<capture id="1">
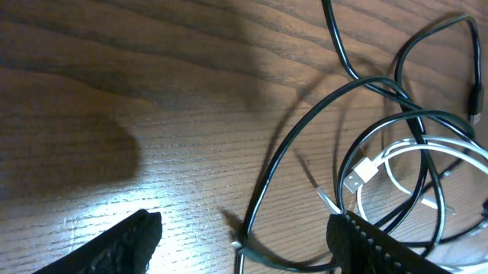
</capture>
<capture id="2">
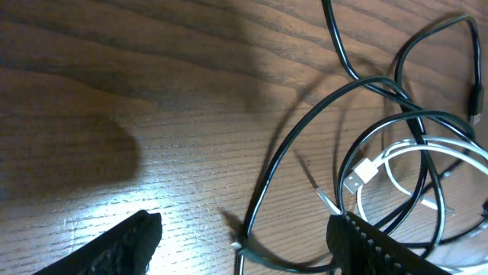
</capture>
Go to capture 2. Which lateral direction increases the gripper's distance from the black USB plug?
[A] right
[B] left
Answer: [B] left
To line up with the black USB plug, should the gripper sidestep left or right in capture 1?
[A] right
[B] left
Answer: [A] right
